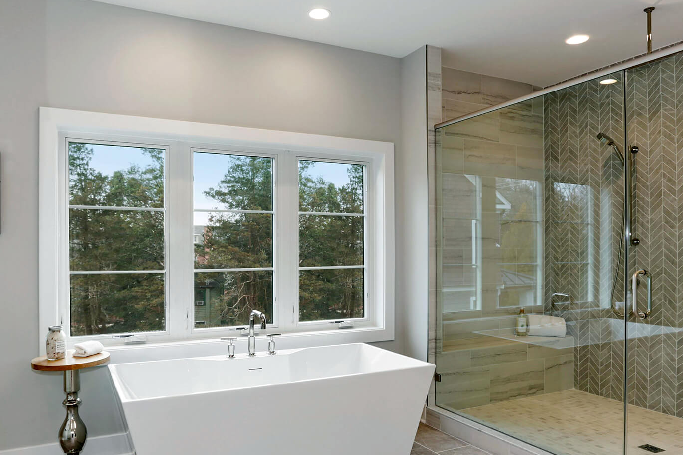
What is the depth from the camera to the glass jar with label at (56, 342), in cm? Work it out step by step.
Edges: (55, 325), (56, 359)
Actual size across the view ≈ 18.3 cm
Size in the image = sqrt((56 - 55)^2 + (359 - 325)^2) = 34 px
Focal length ≈ 520 px
Distance = focal length * actual size / size in the image = 520 * 18.3 / 34 = 279.9 cm
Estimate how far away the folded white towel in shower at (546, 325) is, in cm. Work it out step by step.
Edges: (528, 324), (566, 326)
Actual size across the view ≈ 23.0 cm
Size in the image = sqrt((566 - 528)^2 + (326 - 324)^2) = 38 px
Distance = focal length * actual size / size in the image = 520 * 23.0 / 38 = 314.7 cm
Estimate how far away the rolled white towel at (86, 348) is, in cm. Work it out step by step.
Edges: (73, 352), (103, 345)
Actual size across the view ≈ 16.8 cm
Size in the image = sqrt((103 - 73)^2 + (352 - 345)^2) = 31 px
Distance = focal length * actual size / size in the image = 520 * 16.8 / 31 = 281.8 cm
